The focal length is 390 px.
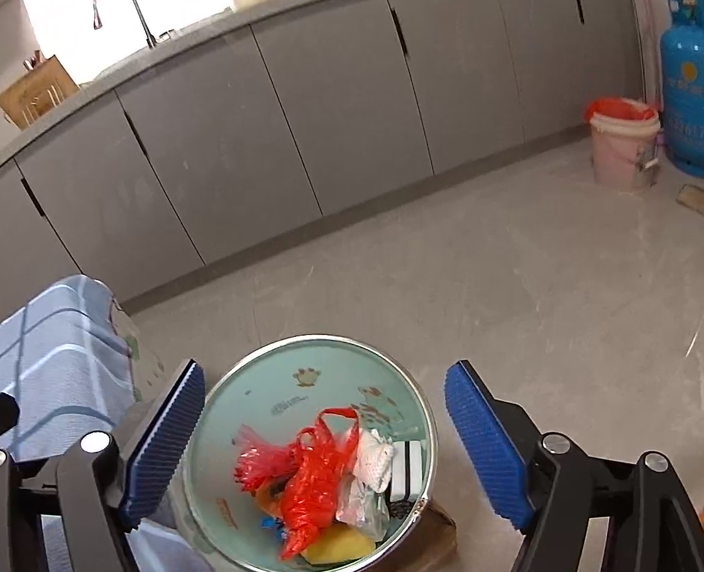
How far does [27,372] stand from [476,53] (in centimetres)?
136.9

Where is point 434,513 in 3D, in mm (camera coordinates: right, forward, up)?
(102, 399, -271)

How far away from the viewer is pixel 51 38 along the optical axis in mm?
1018

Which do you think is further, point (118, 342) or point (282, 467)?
point (118, 342)

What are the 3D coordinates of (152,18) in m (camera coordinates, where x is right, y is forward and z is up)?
(-0.793, 1.142, 1.084)

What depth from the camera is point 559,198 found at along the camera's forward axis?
111.2 centimetres

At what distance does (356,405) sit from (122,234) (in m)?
1.035

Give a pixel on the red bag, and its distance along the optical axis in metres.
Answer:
(316, 482), 0.323 metres

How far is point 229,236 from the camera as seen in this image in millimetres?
1202

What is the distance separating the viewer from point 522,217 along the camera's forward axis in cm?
109.3

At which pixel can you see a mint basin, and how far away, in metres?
[259, 394], 0.381 metres

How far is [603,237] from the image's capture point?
3.025 feet

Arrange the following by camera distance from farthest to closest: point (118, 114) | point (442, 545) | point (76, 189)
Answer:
point (76, 189) → point (118, 114) → point (442, 545)

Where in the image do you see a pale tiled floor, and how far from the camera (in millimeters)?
[542, 281], 888 millimeters

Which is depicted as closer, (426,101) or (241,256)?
(426,101)

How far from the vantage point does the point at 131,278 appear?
3.864 ft

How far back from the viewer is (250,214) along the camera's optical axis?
1178 millimetres

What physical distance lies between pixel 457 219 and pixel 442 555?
0.964 metres

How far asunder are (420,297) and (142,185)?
869 mm

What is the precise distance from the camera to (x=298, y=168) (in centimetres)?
113.8
